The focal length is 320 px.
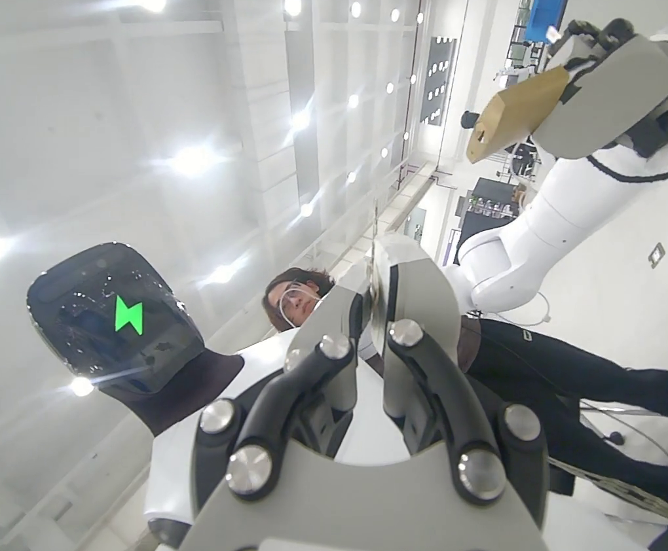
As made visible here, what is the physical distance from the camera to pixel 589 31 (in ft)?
0.477

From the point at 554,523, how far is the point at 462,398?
45.5 centimetres

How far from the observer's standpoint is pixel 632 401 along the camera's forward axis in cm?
100.4

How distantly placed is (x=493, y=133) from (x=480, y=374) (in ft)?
3.579

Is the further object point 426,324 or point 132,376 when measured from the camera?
point 132,376

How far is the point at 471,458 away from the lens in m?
0.059

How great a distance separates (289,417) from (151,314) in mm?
453

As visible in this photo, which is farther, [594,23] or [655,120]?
[594,23]

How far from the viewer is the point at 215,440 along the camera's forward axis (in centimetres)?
7.1

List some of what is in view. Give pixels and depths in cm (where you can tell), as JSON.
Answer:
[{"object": "cardboard box", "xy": [519, 112], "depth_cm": 12.7}, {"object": "thin metal key", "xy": [372, 254]}]

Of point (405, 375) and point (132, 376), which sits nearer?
point (405, 375)

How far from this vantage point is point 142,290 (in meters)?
0.459

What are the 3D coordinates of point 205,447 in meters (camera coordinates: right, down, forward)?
(-0.028, 0.037, 0.070)

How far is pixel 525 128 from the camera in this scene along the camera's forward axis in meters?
0.138

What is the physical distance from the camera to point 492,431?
0.065 meters

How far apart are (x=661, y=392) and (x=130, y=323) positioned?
150.3 centimetres

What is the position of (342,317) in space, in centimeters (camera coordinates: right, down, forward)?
(0.3, 1.2, 9.7)

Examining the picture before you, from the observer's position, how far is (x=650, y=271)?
1.505 metres
